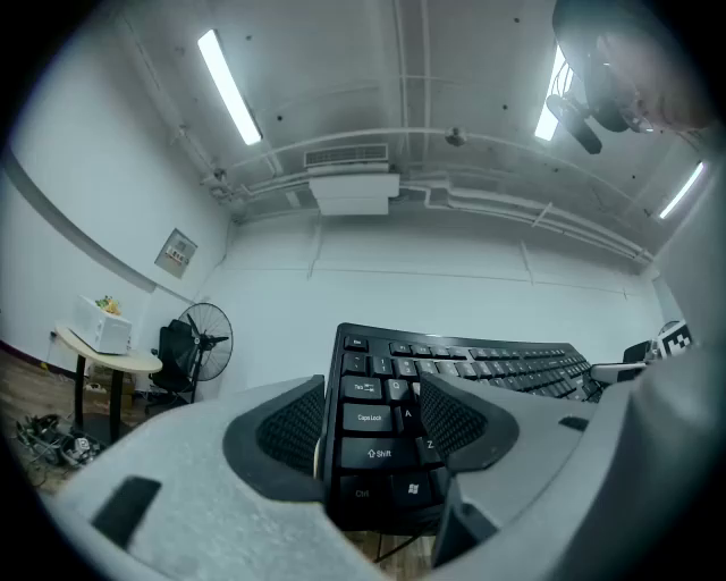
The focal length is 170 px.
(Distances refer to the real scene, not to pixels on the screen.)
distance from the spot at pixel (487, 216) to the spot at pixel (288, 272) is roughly 279 centimetres
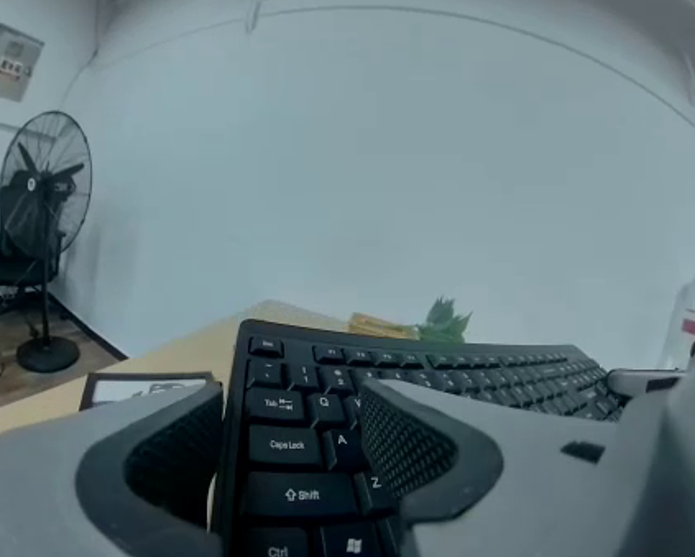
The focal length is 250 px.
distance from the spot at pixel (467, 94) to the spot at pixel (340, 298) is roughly 91 centimetres
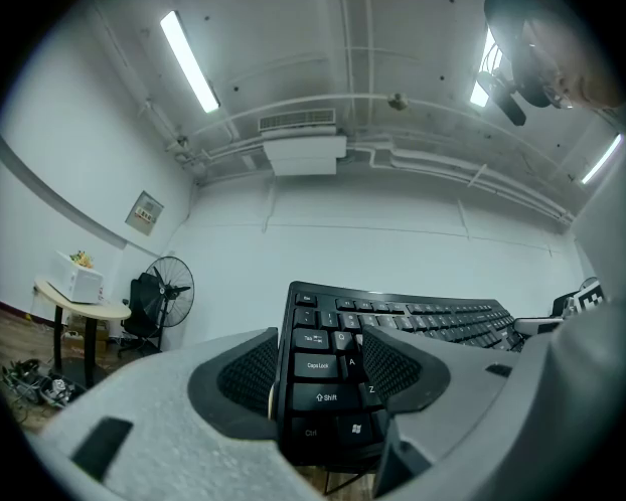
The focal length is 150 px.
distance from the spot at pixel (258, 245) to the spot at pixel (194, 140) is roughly 202 centimetres
